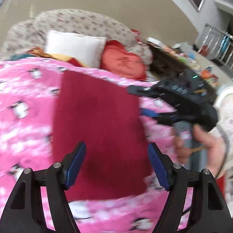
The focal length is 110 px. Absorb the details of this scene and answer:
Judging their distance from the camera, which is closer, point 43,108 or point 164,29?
point 43,108

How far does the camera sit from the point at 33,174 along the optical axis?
0.060 meters

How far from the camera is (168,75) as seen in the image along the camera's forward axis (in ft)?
3.314

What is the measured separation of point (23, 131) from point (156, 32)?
63.47 inches

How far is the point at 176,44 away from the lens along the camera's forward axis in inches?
49.02

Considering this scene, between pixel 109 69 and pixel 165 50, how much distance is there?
833 mm

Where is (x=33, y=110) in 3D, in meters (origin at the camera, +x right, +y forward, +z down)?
(-0.170, 0.180, -0.013)

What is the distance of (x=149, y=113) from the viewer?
0.250m

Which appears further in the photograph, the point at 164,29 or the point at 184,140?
the point at 164,29

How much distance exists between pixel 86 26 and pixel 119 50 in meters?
0.330

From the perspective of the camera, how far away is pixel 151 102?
0.423 m

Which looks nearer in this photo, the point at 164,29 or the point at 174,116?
the point at 174,116

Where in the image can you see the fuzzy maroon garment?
[98, 129]

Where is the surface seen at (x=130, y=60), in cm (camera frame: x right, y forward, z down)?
(10.5, 76.9, -43.1)

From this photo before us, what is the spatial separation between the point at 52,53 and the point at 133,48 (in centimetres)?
68.4

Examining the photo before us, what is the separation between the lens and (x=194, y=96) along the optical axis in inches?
5.31

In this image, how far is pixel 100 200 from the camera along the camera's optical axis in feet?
0.513

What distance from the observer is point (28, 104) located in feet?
0.586
